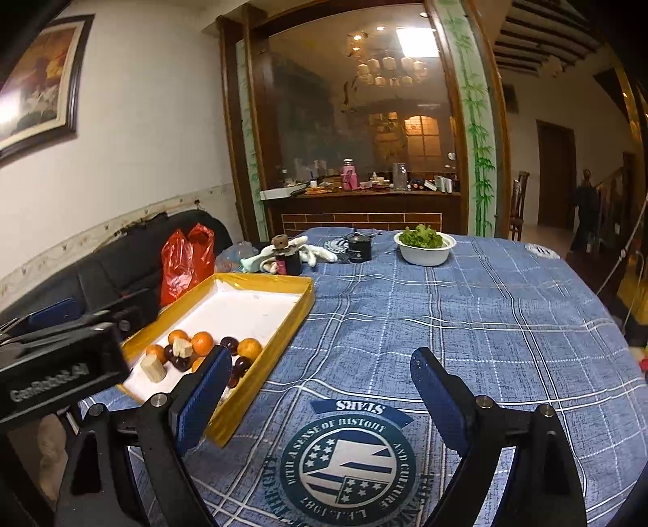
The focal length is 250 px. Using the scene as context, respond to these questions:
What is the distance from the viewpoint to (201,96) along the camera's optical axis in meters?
1.35

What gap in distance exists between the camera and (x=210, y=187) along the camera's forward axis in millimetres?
1674

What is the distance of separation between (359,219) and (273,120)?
95.7 centimetres

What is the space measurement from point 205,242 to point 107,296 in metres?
0.56

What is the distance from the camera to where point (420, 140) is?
1159 millimetres

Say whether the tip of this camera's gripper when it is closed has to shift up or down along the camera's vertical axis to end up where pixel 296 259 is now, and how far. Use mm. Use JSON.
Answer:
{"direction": "up", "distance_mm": 83}

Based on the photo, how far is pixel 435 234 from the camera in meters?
0.56

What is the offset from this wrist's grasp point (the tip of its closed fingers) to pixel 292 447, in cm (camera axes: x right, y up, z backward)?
(-2.7, -11.9, -6.3)

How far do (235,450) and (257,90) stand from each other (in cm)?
182.8

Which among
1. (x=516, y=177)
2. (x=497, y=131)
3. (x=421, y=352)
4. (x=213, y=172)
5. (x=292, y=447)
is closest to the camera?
(x=421, y=352)

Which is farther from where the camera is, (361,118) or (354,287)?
(361,118)

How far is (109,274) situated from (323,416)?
119.9 centimetres

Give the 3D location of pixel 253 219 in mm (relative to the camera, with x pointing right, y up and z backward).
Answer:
(-507, 466, -1827)

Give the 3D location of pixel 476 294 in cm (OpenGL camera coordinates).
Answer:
(28.3, -2.7, -38.7)

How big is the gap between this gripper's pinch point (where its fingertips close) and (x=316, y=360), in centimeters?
18.4

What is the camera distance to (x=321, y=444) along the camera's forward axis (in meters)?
0.20

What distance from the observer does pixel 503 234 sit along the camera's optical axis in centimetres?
108.2

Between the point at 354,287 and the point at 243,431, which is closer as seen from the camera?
the point at 243,431

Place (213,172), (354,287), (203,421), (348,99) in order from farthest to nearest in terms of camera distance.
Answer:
(213,172) > (348,99) > (354,287) > (203,421)

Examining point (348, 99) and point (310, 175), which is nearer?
point (348, 99)

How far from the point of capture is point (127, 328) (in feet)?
0.29

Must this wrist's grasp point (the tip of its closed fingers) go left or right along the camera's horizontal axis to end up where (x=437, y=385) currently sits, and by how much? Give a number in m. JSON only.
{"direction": "right", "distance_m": 0.043}

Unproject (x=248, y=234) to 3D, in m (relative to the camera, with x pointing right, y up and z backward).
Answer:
(-0.541, 0.350, -1.814)

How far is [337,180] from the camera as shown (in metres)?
1.44

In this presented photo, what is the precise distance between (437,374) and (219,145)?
2098 millimetres

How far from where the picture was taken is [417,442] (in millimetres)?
181

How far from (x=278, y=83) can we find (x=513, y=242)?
168.4cm
